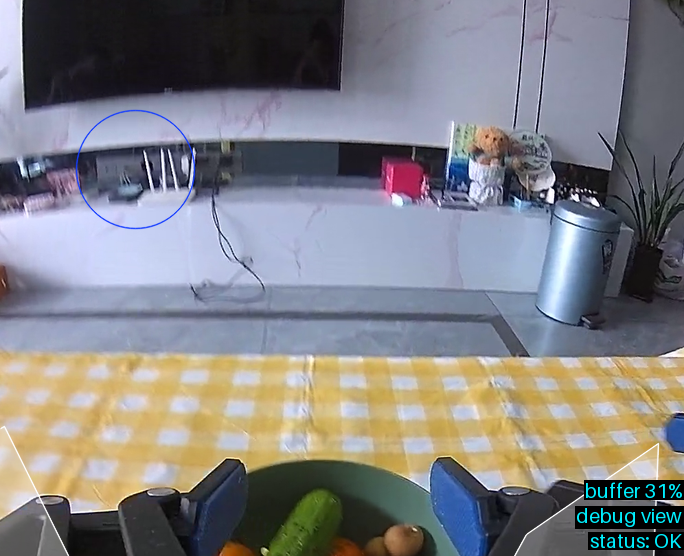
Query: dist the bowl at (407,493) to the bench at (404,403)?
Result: ~0.23 m
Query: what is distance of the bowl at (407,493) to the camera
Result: ~0.34 m
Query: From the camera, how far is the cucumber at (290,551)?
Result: ~0.29 m
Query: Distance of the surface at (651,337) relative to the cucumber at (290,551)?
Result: ~1.81 m
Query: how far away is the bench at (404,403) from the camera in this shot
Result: ~0.57 m
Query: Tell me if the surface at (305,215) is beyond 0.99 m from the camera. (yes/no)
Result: yes
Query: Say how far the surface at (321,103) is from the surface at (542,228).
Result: ~0.95 m
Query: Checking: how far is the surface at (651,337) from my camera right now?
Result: ~1.66 m
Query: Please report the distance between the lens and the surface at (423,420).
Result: ~0.54 m
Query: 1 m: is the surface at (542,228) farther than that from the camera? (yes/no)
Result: yes
